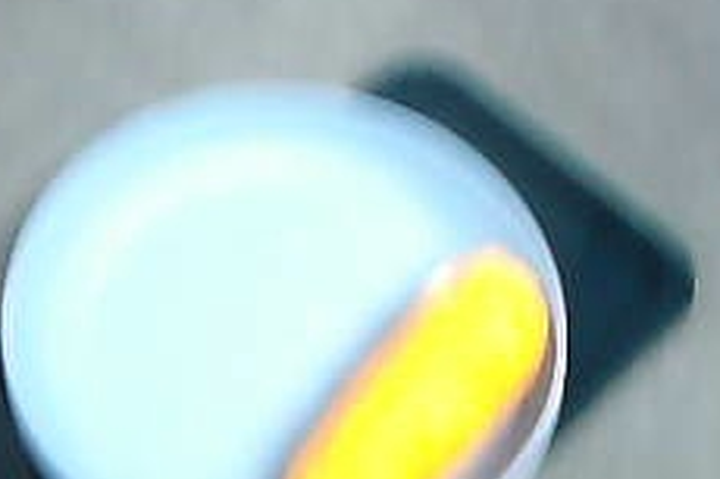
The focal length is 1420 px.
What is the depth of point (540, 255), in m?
0.547
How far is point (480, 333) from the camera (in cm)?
49.5
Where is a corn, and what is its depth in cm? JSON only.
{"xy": [442, 380], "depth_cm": 48.8}
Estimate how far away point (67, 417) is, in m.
0.507
